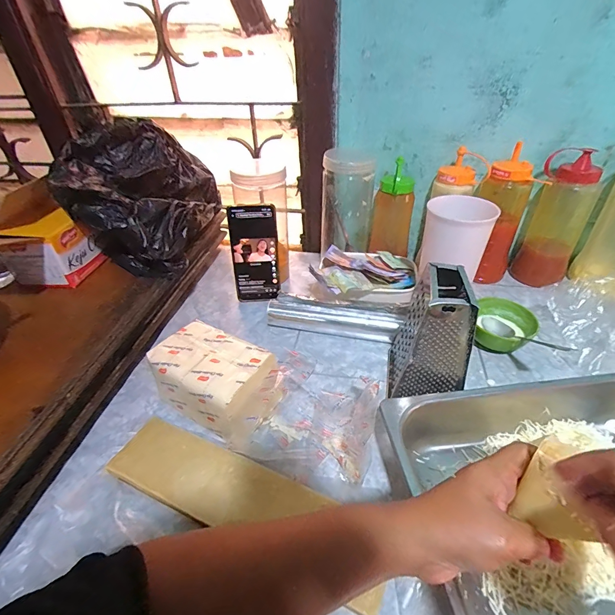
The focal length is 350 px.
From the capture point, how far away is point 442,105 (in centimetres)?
55.4

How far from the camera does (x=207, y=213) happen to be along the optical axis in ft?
2.095

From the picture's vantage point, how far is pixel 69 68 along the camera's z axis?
0.674m

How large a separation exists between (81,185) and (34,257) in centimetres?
13.2

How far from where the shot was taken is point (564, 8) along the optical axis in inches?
18.32

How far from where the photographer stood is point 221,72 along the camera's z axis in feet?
2.105

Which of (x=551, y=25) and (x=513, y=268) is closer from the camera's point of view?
(x=551, y=25)

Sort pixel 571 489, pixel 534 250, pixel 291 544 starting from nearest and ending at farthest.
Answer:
pixel 571 489, pixel 291 544, pixel 534 250

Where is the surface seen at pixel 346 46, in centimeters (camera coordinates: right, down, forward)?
(5.9, -39.9, 53.0)

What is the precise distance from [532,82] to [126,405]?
742mm

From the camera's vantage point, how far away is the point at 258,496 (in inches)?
13.43

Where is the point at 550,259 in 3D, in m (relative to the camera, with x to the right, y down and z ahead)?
(0.427, -0.084, 0.608)

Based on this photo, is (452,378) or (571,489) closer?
(571,489)

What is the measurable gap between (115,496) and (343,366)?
1.008ft

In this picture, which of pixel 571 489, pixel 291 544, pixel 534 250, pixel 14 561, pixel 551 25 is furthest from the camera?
pixel 534 250

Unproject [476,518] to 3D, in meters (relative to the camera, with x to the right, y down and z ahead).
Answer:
(0.109, 0.136, 0.223)

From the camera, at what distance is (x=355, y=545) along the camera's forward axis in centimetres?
23.8

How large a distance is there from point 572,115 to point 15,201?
85.3 centimetres

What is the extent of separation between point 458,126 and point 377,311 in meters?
0.337

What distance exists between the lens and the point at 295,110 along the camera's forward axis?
2.169ft

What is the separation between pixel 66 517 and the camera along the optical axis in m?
0.329

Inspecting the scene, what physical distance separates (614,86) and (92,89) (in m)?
0.915

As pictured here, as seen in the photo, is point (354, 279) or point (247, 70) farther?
point (247, 70)
